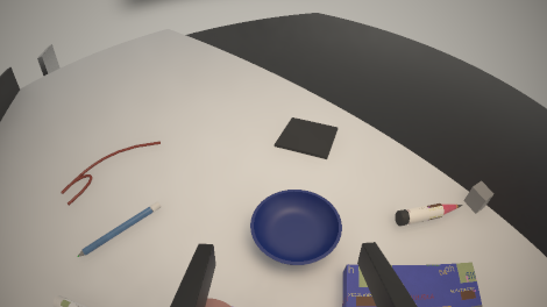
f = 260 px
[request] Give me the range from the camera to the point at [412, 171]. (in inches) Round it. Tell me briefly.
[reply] It's 12 in away.
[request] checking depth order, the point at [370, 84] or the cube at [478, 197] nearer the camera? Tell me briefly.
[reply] That's the cube at [478, 197].
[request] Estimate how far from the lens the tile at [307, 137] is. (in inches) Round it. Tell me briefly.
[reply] Depth: 14 in.
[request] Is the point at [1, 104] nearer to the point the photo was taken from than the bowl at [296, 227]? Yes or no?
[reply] no
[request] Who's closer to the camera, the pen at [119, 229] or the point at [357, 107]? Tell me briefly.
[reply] That's the pen at [119, 229].
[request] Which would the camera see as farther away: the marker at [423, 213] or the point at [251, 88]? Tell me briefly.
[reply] My answer is the point at [251, 88].
